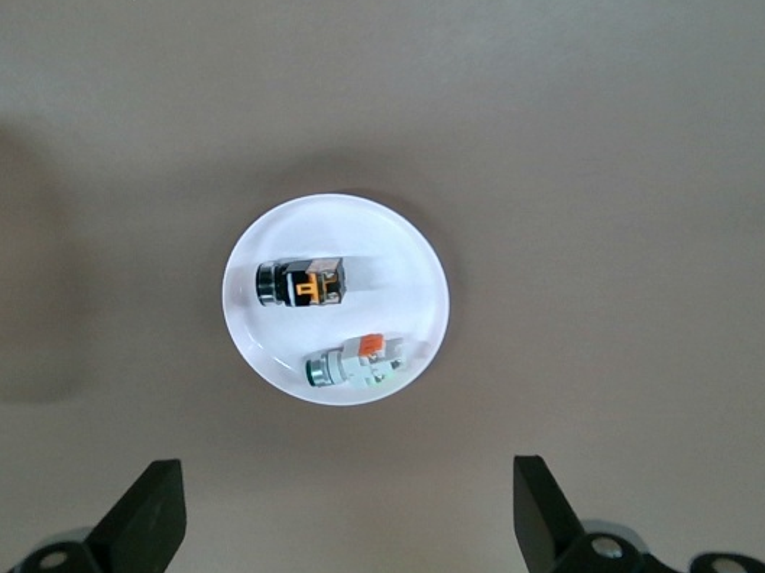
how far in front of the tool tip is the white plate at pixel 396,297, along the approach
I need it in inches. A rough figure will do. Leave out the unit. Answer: 12
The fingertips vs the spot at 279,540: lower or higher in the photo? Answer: higher
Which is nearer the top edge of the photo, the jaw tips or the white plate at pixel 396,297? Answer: the white plate at pixel 396,297
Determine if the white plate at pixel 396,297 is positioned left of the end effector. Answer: no
